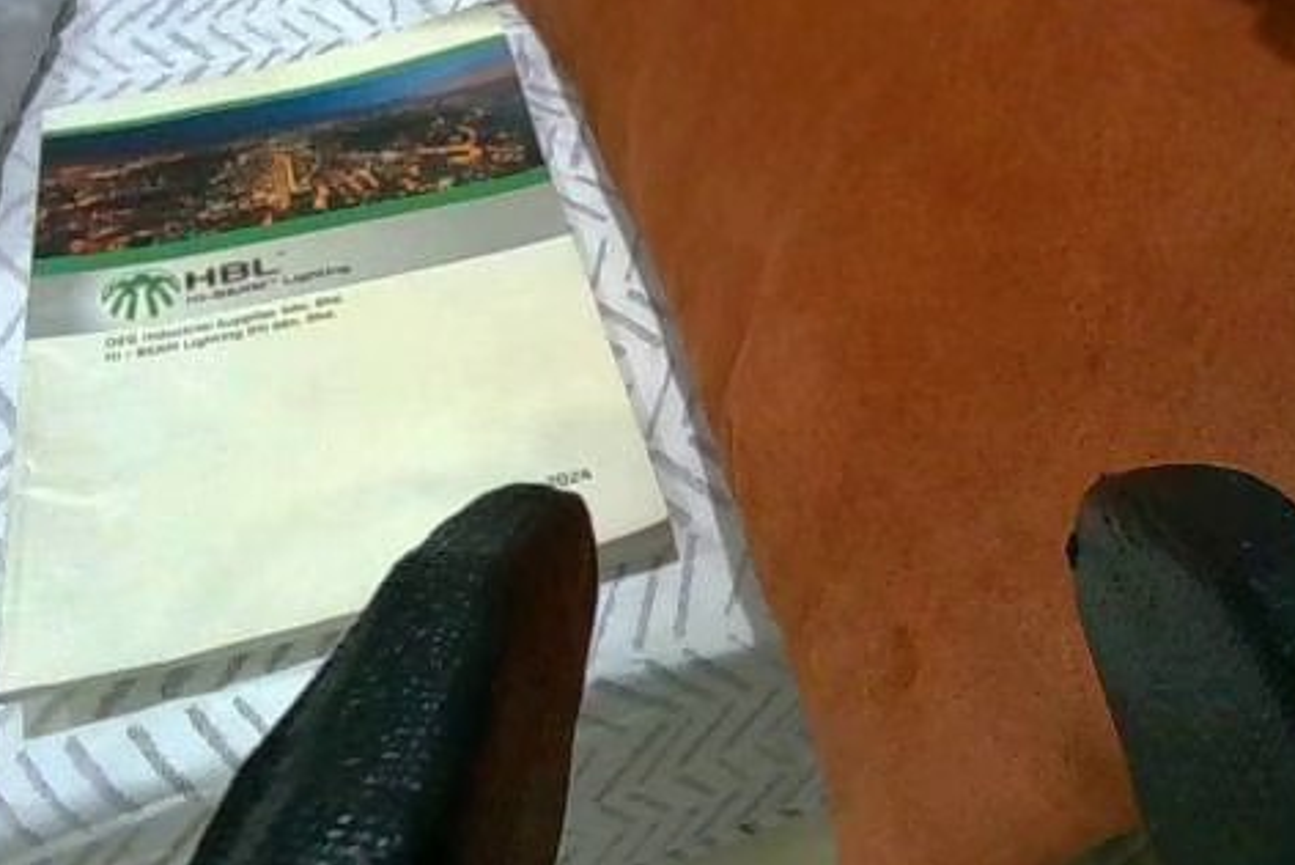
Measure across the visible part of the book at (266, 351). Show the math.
Real size ≈ 20.0 cm
Edge pixels: (19, 406), (585, 281)
Size in pixels = √((585 - 19)² + (406 - 281)²) = 580 px
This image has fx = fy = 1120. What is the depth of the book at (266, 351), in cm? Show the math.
Distance = focal length × real size / size in pixels = 1120 × 20.0 / 580 = 38.6 cm
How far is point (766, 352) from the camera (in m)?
0.296
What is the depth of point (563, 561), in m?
0.093
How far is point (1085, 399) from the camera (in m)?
0.231
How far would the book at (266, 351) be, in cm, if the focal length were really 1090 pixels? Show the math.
Distance = focal length × real size / size in pixels = 1090 × 20.0 / 580 = 37.6 cm
